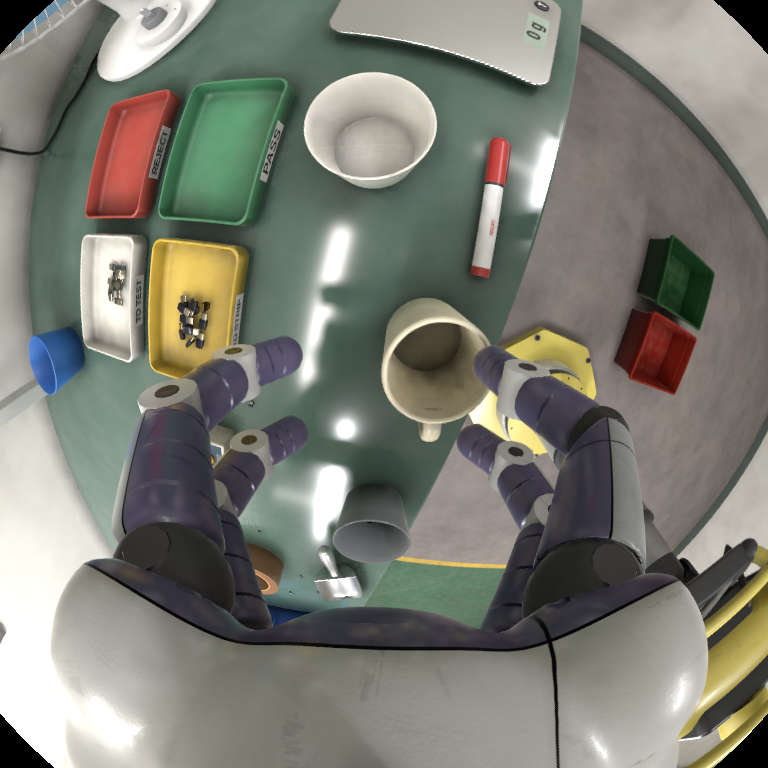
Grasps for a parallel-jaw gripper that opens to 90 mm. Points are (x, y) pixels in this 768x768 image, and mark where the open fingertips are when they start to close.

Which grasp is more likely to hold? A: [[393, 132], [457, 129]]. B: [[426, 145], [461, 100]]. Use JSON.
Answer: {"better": "A", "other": "finger_hits_object"}

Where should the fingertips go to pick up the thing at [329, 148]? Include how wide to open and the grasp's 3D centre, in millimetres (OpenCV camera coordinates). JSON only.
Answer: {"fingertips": [[363, 70], [367, 121]], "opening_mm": 55, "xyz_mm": [-15, -228, 164]}

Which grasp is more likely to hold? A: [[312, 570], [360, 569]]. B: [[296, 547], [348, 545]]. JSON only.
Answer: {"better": "A", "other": "off_balance"}

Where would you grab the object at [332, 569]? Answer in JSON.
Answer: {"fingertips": [[313, 572], [360, 574]]}

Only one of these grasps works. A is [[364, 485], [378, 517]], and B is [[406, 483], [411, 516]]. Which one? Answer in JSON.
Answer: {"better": "A", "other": "slips"}

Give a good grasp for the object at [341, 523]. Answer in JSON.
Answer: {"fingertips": [[333, 505], [409, 506]]}

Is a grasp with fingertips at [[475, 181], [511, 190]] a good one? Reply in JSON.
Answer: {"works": true}

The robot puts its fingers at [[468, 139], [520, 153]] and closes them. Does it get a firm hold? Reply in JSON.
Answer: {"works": false, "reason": "off_balance"}

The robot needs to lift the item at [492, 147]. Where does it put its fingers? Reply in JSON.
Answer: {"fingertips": [[468, 200], [507, 211]]}

